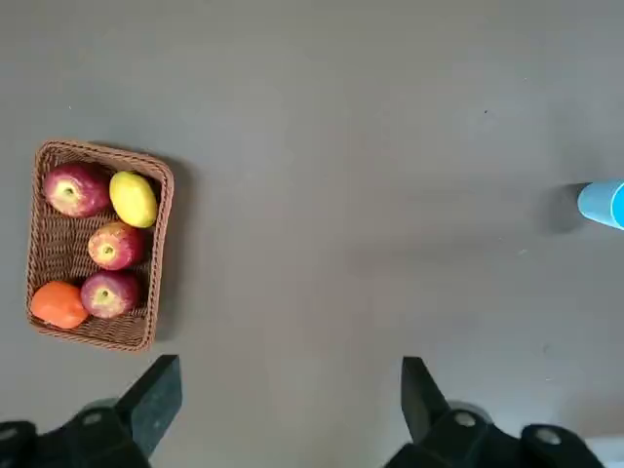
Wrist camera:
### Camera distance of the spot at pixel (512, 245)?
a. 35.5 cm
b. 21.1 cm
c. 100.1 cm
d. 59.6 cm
d

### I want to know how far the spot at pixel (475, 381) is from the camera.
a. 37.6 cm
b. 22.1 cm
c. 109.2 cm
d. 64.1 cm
d

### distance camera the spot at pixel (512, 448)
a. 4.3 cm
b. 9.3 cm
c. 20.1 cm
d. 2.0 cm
b

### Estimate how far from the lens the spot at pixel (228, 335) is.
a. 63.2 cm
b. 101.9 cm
a

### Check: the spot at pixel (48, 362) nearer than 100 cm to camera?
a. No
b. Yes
b

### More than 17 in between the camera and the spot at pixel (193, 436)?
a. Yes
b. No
a

